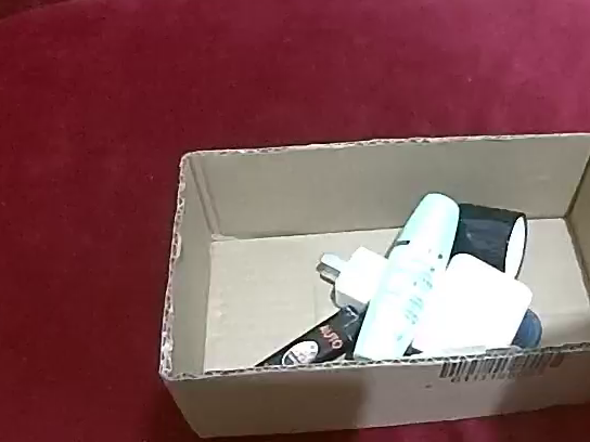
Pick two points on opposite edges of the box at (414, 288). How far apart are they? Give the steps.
Physical size ≈ 13.4 cm
Endpoints: (406, 140), (422, 421)
Size in the image = √((422 - 406)² + (421 - 140)²) = 281 px
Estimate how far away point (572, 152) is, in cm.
32.1
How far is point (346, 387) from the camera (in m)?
0.270
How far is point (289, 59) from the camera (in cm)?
45.4
